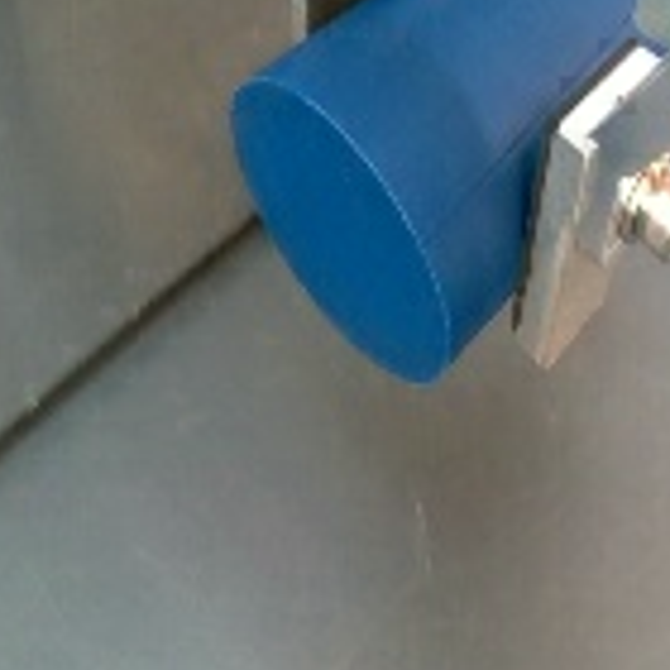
Is the camera closer to the point at (x=380, y=361) than to the point at (x=26, y=595)? Return a boolean.
=> True
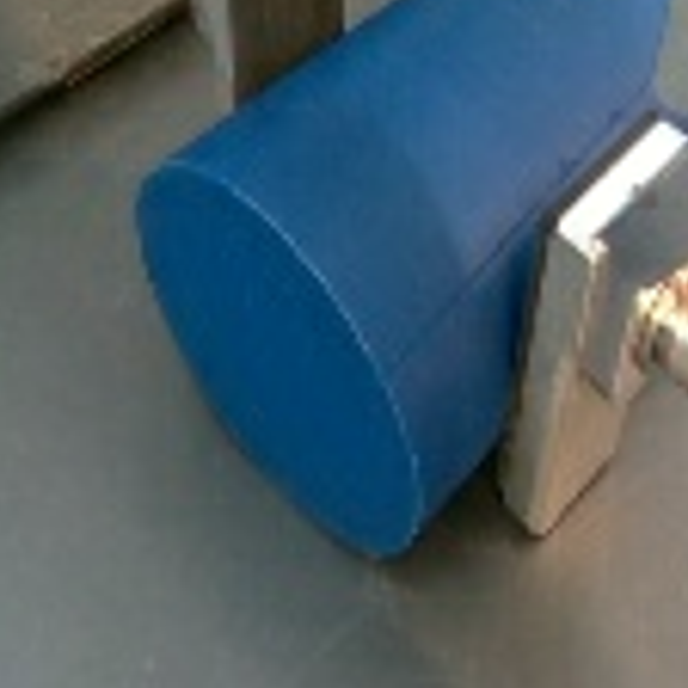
Is the camera closer to the point at (x=144, y=175) than to the point at (x=469, y=46)? Return a boolean.
=> False
